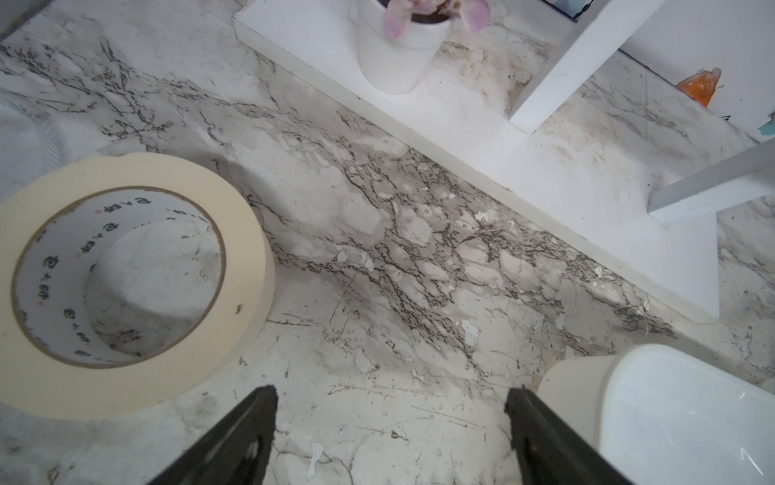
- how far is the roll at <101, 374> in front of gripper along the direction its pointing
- ~0.7 inches
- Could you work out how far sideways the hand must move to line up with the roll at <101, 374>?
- 4.9 inches to the left
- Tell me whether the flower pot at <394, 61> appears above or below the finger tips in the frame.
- above
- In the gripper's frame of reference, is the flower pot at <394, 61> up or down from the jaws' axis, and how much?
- 4.3 inches up
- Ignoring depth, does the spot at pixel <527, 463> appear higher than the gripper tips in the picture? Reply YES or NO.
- NO
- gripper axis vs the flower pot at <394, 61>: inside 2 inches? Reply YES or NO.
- NO
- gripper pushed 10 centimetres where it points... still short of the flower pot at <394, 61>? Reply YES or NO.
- YES
